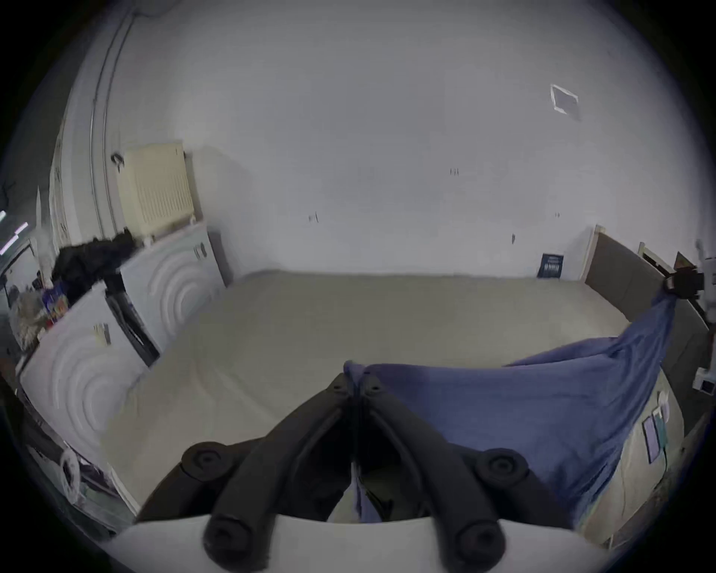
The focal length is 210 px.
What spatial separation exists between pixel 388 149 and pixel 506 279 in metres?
0.805

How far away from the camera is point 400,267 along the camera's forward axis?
100.0cm

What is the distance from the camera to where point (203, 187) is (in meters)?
0.921

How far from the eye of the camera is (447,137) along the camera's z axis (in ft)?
2.242

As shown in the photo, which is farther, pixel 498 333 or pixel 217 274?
pixel 217 274

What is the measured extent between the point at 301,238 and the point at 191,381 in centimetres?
78.7

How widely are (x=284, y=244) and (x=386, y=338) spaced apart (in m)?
0.735

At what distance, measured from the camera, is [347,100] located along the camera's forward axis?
663 mm

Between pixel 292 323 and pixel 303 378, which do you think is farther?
pixel 292 323

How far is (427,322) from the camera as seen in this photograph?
25.86 inches

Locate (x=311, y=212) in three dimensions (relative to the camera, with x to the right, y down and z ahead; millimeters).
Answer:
(-220, -354, 939)

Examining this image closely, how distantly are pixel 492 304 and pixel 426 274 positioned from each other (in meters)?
0.339

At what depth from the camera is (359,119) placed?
70.3 cm

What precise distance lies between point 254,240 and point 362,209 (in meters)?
0.615

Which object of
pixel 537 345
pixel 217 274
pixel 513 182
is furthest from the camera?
pixel 217 274

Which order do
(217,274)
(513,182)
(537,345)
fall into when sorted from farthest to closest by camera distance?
(217,274) > (513,182) > (537,345)

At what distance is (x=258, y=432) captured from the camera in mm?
361

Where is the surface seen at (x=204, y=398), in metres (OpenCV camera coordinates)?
(-0.413, 0.299, 0.417)

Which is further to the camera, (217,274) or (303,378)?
(217,274)

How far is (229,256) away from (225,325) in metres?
0.625

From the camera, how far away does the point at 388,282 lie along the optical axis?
898 mm

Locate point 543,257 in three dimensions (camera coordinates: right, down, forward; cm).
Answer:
(99.2, -15.8, 84.3)

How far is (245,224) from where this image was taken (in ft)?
3.337
